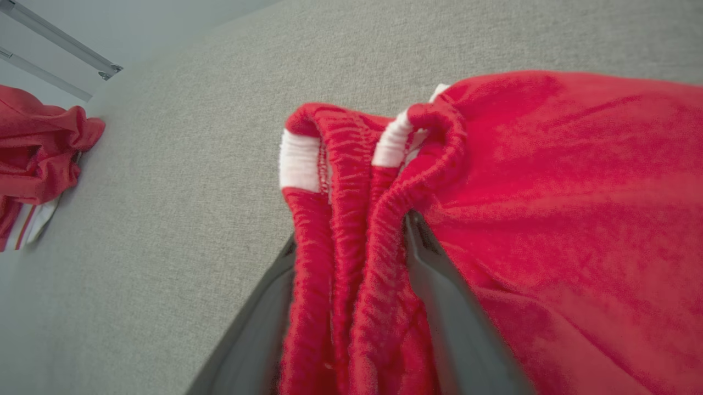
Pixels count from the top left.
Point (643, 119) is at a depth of 101 millimeters.
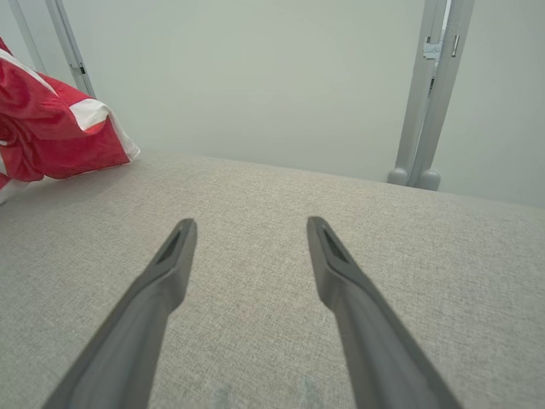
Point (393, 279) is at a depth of 217 millimeters.
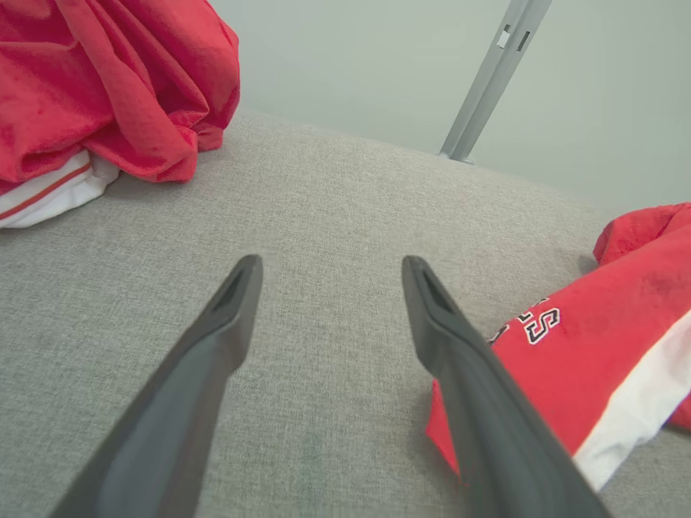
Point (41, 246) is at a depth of 173 millimeters.
